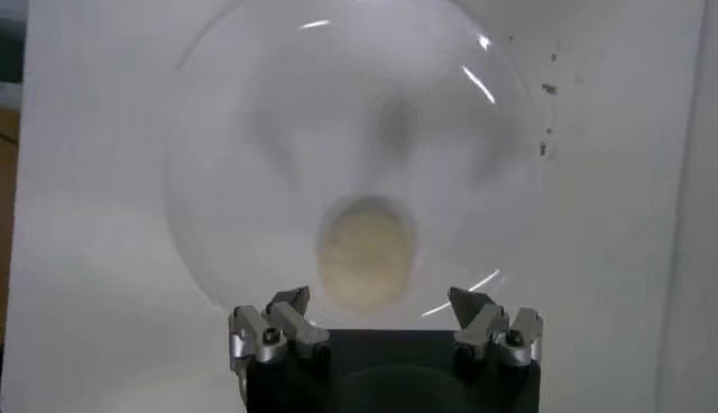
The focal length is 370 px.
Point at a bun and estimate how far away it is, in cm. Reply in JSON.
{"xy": [365, 260], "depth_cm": 32.5}
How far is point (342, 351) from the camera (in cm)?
14.7
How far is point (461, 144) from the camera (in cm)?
32.8
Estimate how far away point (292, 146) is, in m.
0.31
